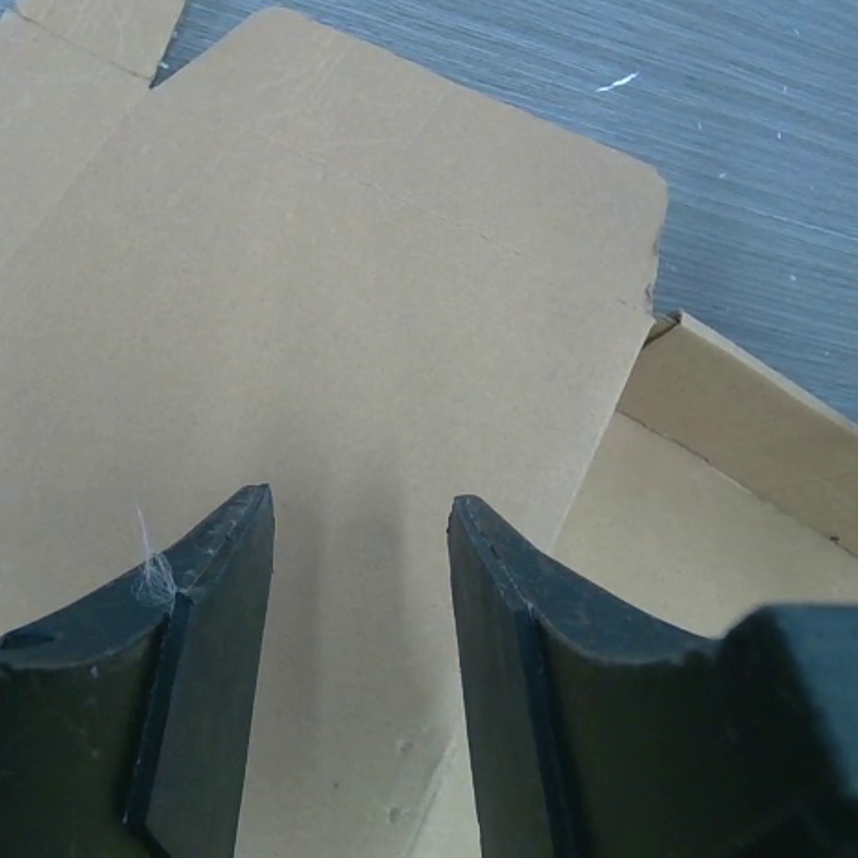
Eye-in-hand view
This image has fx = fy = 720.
Distance from the claw tips to the box at [98, 299] is estimated at 0.09m.
